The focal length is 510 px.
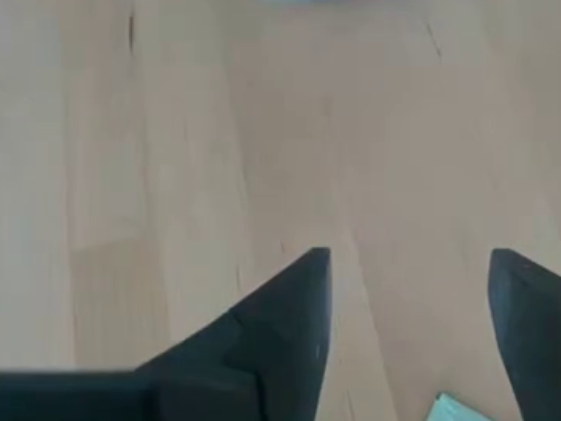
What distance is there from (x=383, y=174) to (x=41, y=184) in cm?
17.6

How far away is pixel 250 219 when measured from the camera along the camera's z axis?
24.6 centimetres

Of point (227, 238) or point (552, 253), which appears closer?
point (552, 253)

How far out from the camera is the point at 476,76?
0.24 m

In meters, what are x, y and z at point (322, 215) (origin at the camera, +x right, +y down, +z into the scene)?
(0.020, 0.002, 0.237)

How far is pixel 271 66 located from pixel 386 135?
0.07 meters

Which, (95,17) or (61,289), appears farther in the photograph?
(95,17)

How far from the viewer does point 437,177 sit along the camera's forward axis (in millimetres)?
229

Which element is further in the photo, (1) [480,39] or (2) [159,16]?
(2) [159,16]

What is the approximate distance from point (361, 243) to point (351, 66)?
0.09m

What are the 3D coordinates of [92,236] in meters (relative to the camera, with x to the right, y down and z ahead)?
(-0.090, 0.013, 0.263)

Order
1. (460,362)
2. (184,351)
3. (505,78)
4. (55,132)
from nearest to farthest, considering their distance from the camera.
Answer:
(184,351) < (460,362) < (505,78) < (55,132)

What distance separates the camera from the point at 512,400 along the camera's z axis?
19.3cm

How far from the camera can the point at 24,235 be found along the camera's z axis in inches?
10.76

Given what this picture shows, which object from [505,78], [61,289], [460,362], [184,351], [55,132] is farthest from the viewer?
[55,132]

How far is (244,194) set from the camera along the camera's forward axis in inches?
9.86

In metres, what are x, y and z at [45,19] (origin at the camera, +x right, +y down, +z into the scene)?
(-0.136, -0.113, 0.314)

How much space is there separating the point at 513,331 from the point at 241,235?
6.67 inches

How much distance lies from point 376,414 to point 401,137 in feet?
0.41

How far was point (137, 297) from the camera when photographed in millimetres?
248

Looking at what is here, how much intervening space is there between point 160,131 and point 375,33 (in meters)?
0.12

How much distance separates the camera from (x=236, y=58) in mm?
275

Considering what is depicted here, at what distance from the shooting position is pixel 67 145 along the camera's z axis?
0.28 metres
